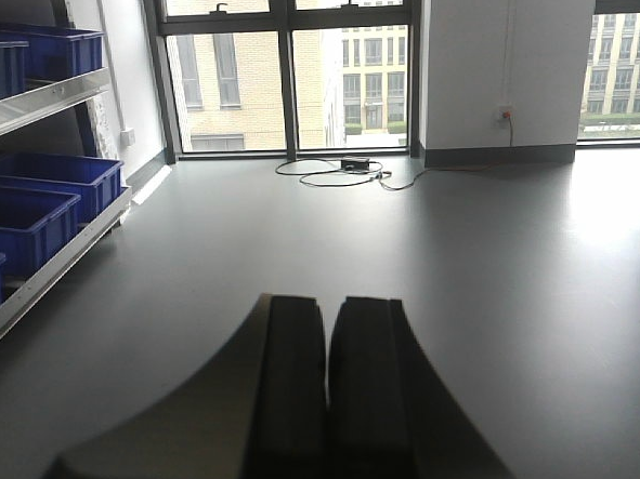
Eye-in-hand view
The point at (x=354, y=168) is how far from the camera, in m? 3.36 m.
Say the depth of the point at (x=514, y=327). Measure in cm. 174 cm.
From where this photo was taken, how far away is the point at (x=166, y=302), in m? 2.01 m.
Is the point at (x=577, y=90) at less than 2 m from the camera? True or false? False.
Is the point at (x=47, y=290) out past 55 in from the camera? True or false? True.
